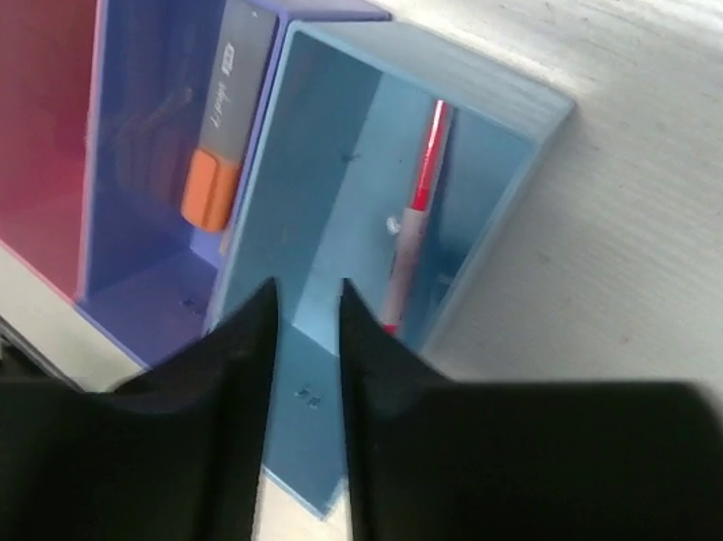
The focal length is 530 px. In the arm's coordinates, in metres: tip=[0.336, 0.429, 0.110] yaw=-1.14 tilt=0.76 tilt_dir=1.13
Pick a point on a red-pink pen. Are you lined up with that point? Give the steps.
Red-pink pen: at (415, 217)
Spot straight below the gripper: (413, 221)
Gap right in the image ≈ 0.001 m
Gap up in the image ≈ 0.002 m
Image right, in the arm's axes = (cos(yaw), sin(yaw)) = (cos(-1.14), sin(-1.14)) = (0.418, -0.909)
Image up, in the arm's axes = (-sin(yaw), cos(yaw)) = (0.909, 0.418)
Move = gap right * image right + gap up * image up = 0.001 * (0.418, -0.909) + 0.002 * (0.909, 0.418) = (0.002, 0.000) m
Goal = tip + move = (0.336, 0.429) + (0.002, 0.000) = (0.338, 0.429) m
Length of the move = sqrt(0.002^2 + 0.000^2) = 0.002 m
Lined up (within 0.02 m)? 0.002 < 0.02, so yes
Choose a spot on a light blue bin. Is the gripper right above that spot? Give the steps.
Light blue bin: at (345, 170)
Spot straight below the gripper: (413, 221)
Gap right in the image ≈ -0.037 m
Gap up in the image ≈ 0.014 m
Image right, in the arm's axes = (cos(yaw), sin(yaw)) = (cos(-1.14), sin(-1.14)) = (0.418, -0.909)
Image up, in the arm's axes = (-sin(yaw), cos(yaw)) = (0.909, 0.418)
Move = gap right * image right + gap up * image up = -0.037 * (0.418, -0.909) + 0.014 * (0.909, 0.418) = (-0.003, 0.039) m
Goal = tip + move = (0.336, 0.429) + (-0.003, 0.039) = (0.333, 0.468) m
Length of the move = sqrt((-0.003)^2 + 0.039^2) = 0.039 m
Lined up (within 0.02 m)? 0.039 >= 0.02, so no
